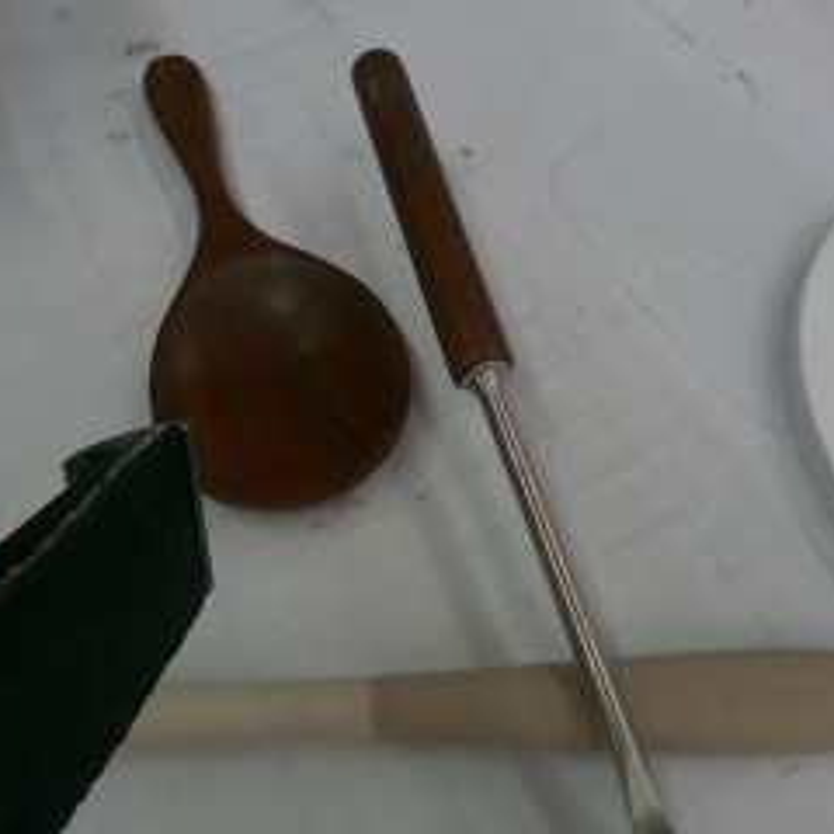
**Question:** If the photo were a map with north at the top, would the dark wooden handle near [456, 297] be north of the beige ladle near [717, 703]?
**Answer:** Yes.

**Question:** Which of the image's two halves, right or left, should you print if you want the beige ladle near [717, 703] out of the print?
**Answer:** Left.

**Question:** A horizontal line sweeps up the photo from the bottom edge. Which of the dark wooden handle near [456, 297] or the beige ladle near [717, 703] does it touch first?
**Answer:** The beige ladle.

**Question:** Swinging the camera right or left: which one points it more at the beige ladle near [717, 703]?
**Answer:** Right.

